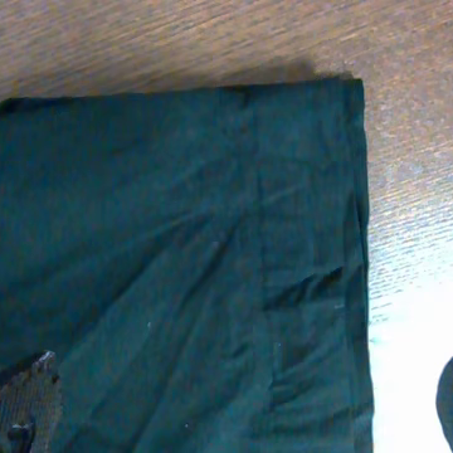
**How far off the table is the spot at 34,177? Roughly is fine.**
0 inches

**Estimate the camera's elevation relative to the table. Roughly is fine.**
9 inches

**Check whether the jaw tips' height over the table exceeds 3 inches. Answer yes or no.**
Yes

